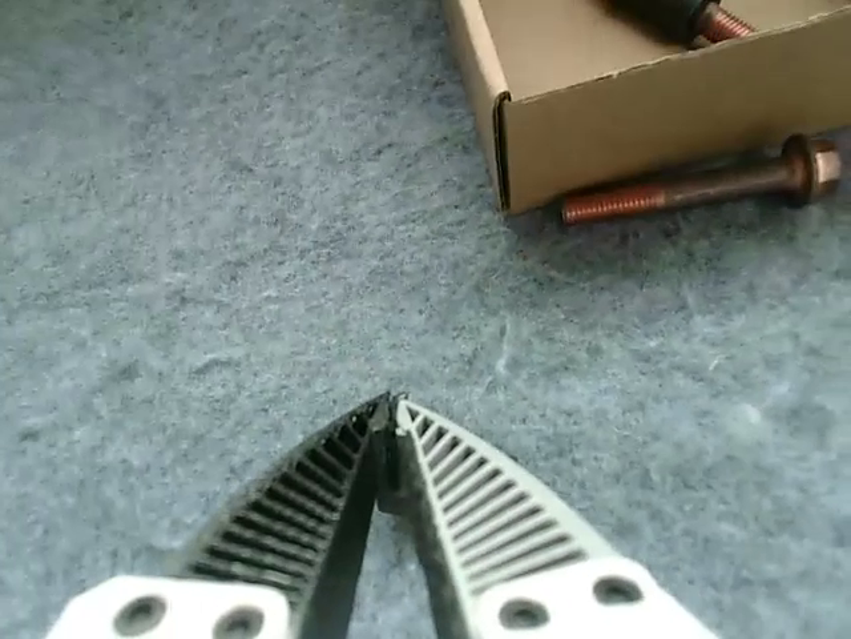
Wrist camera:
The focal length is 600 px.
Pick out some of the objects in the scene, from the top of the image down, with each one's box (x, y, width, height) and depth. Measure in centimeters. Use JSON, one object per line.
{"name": "brown cardboard box", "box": [444, 0, 407, 213], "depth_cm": 14.7}
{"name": "copper metal bolt", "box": [698, 3, 57, 40], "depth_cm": 18.9}
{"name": "copper metal bolt", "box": [562, 136, 280, 89], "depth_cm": 16.5}

